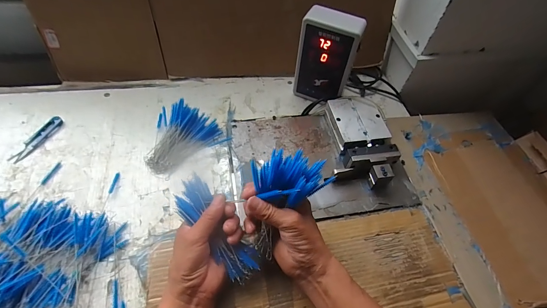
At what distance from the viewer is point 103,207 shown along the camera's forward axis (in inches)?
17.84

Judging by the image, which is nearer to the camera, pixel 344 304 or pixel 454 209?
pixel 344 304

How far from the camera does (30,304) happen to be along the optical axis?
0.365 m

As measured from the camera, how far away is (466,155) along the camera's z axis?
0.560 m

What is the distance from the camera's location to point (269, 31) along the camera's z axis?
2.017 ft

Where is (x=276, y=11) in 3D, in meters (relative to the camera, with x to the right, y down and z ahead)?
(0.007, -0.299, 0.593)

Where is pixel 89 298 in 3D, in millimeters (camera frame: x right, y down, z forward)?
(-241, 190, 378)

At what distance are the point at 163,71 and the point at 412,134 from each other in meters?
0.562

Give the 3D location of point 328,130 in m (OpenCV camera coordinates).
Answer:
(0.114, -0.047, 0.571)

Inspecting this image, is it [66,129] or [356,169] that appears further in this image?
[66,129]

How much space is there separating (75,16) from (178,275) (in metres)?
0.551

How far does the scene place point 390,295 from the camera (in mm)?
395

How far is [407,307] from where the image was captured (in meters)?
0.388

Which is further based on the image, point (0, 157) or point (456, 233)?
point (0, 157)

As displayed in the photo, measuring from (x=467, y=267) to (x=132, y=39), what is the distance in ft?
2.461

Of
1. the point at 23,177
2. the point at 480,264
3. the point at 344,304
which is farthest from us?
the point at 23,177

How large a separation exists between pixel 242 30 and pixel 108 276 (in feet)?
1.695

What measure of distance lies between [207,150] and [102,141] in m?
0.192

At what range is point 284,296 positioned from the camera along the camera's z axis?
0.387 meters

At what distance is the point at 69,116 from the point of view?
569mm

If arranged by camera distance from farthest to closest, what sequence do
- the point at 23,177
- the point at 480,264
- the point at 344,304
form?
the point at 23,177 → the point at 480,264 → the point at 344,304

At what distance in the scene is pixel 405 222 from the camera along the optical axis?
1.526 feet

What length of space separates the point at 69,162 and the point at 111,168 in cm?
7.2
